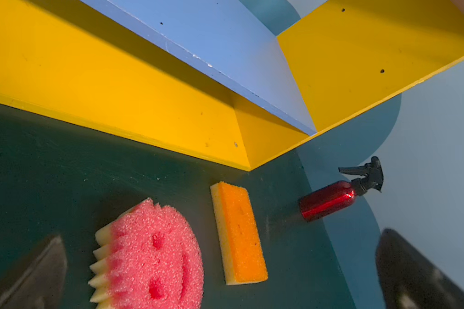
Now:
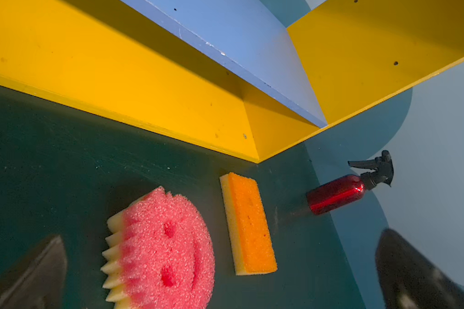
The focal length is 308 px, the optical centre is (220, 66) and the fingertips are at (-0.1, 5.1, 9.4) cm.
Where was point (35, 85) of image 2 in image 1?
[22, 99]
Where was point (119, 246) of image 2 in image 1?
[106, 259]
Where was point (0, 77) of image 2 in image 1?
out of view
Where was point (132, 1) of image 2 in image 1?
[118, 16]
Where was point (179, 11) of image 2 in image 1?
[166, 25]
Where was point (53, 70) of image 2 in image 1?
[42, 83]
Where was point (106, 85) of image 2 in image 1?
[95, 97]
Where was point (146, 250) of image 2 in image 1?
[134, 263]
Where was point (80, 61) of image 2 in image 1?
[68, 74]
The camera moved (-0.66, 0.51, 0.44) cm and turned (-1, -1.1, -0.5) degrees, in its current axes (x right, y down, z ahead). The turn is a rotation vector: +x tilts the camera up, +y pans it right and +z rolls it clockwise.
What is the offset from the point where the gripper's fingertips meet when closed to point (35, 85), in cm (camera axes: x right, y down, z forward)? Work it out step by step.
In image 1: (22, 99)
Lens distortion: small
Corrected for the turn = (22, 99) rotated by (1, 1.1, 0.5) degrees = (30, 92)
Shift in y = 92 - 85 = 7 px, too small to triangulate
Estimated depth ≈ 26.6 cm
Right of the camera ≈ -15.9 cm
Down from the camera ≈ 1.5 cm
Offset = (right, down, depth) - fingertips = (-15.9, 1.5, 26.6) - (-0.1, 5.1, 9.4) = (-15.8, -3.6, 17.2) cm
If I closed now, would that point be between the fingertips? no
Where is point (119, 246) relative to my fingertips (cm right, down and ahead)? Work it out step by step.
In image 1: (106, 259)
Lens distortion: small
Corrected for the turn = (106, 259) rotated by (1, 1.1, 0.5) degrees = (112, 249)
Shift in x = 112 - 119 = -7 px, too small to triangulate
Estimated depth ≈ 24.7 cm
Right of the camera ≈ -8.1 cm
Down from the camera ≈ 13.3 cm
Offset = (right, down, depth) - fingertips = (-8.1, 13.3, 24.7) - (-0.1, 5.1, 9.4) = (-8.0, 8.2, 15.3) cm
If I closed now, would that point be between the fingertips? no
